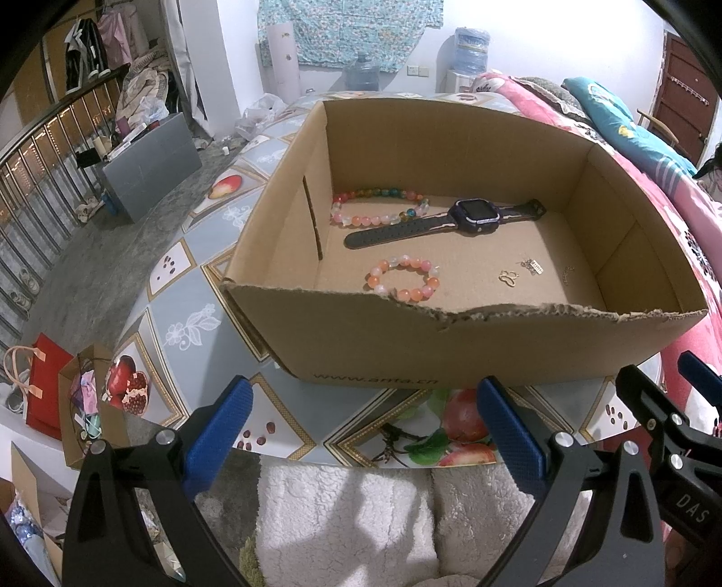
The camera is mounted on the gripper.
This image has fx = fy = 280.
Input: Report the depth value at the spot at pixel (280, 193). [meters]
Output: 0.143 m
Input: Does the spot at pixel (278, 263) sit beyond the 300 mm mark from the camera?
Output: No
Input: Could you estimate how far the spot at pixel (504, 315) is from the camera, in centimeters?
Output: 8.9 cm
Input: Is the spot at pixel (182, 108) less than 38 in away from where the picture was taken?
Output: No
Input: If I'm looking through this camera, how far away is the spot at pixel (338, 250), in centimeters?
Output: 25.8 cm
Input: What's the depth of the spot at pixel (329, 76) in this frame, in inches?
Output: 62.5 in
